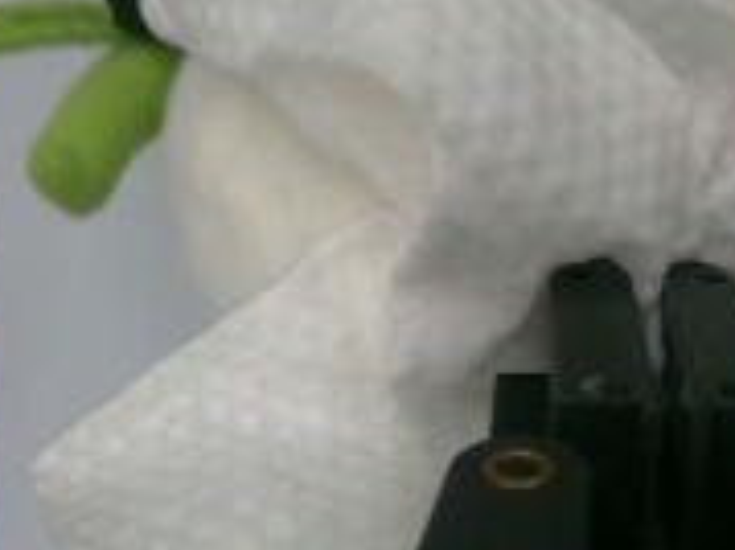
(1) Camera-to-spot at pixel (326, 30) range?
a. 2.4 centimetres b. 9.8 centimetres c. 4.9 centimetres
Solution: b.
(2) Camera-to-tissue at (498, 75) range?
a. 16.4 centimetres b. 29.7 centimetres c. 53.6 centimetres d. 9.1 centimetres
Solution: d.
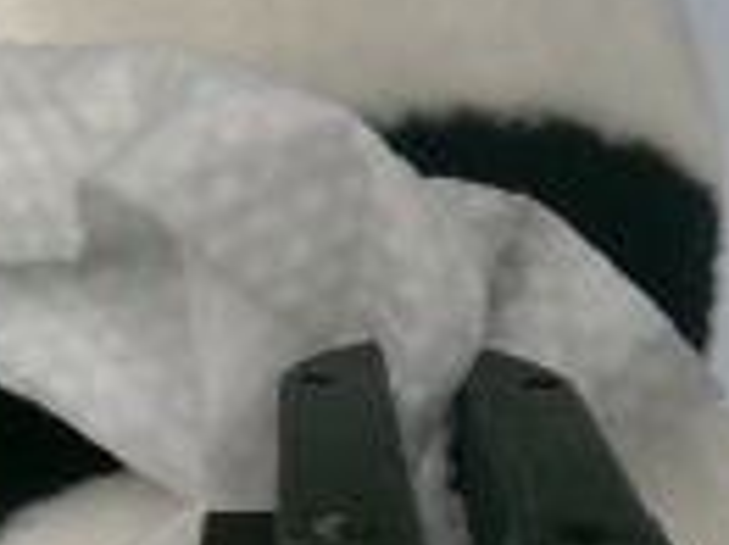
(3) Camera-to-wet wipe at (141, 247) range?
a. 9.8 centimetres b. 82.5 centimetres c. 19.9 centimetres d. 40.5 centimetres
Solution: a.
(4) Camera-to-spot at pixel (464, 108) range?
a. 13.7 centimetres b. 21.2 centimetres
Solution: a.
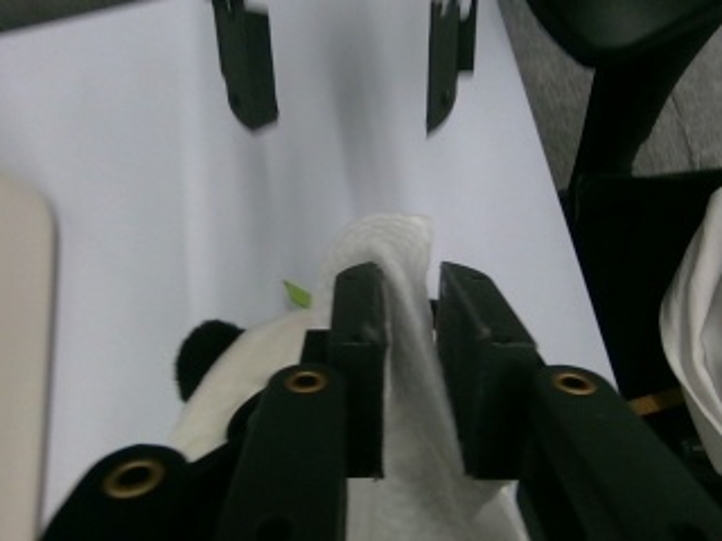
(5) Camera-to-spot at pixel (285, 303) range?
a. 28.9 centimetres b. 17.6 centimetres
Solution: a.
(6) Camera-to-spot at pixel (380, 388) range?
a. 4.8 centimetres b. 7.9 centimetres
Solution: b.
